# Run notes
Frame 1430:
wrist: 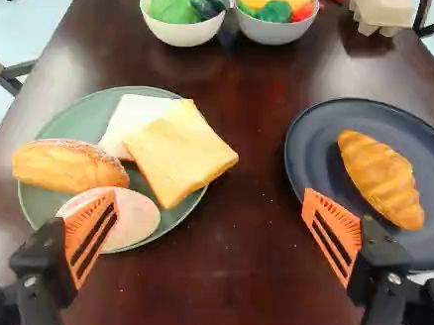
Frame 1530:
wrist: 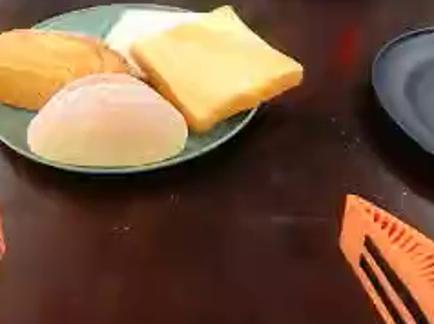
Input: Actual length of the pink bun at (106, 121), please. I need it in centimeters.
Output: 10.8 cm
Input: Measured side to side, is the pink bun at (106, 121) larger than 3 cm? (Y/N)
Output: Y
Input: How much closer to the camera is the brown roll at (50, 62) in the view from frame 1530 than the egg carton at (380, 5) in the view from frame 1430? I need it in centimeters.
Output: 11.2 cm
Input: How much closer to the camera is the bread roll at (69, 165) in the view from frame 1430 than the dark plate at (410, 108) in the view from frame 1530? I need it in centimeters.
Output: 10.8 cm
